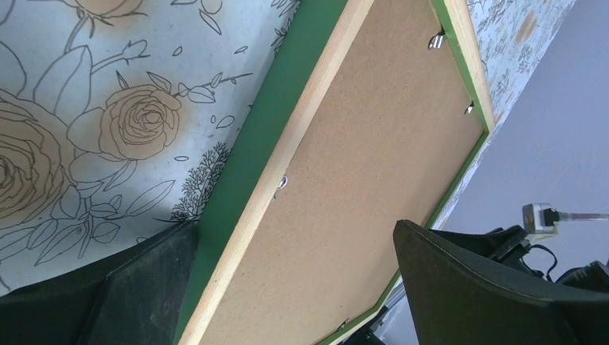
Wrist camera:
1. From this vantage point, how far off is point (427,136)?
31.0cm
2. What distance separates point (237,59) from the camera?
12.4cm
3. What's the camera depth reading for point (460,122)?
37.0cm
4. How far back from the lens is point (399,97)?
22.3cm
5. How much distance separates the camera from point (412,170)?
32.7cm
